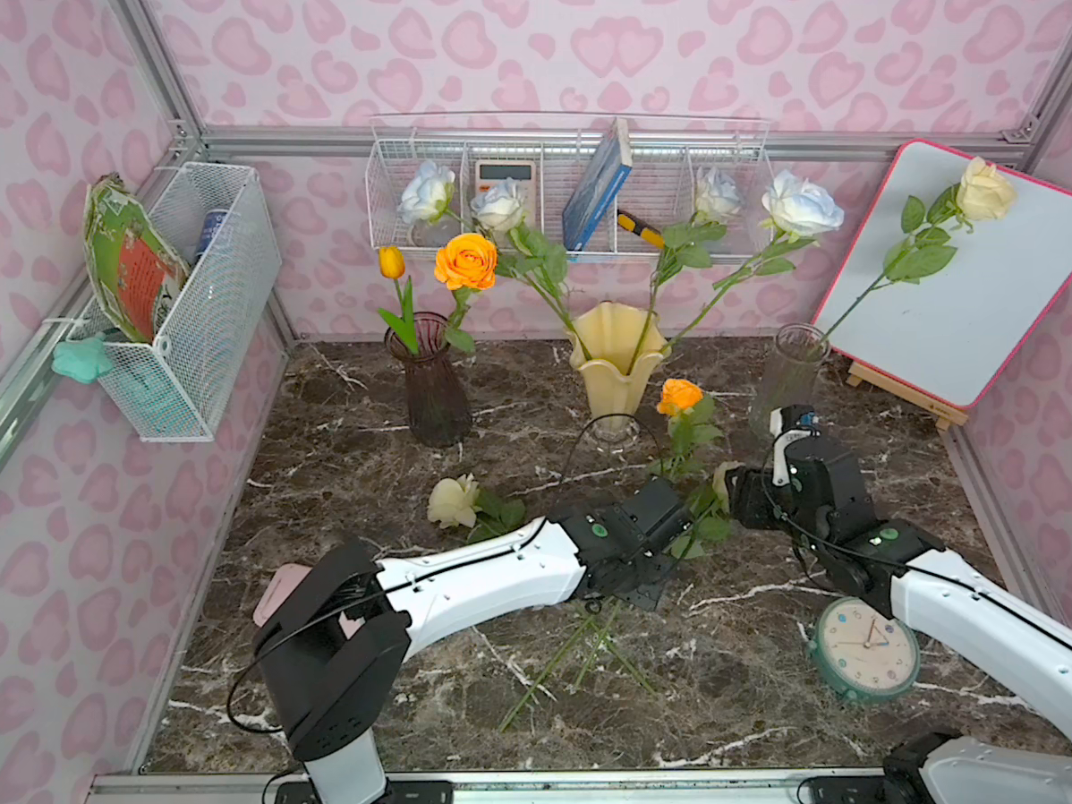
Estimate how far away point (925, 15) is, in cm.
86.3
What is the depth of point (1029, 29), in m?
0.873
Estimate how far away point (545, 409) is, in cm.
113.4
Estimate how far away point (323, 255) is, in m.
1.142
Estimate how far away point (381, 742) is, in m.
0.804
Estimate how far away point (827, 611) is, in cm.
86.4
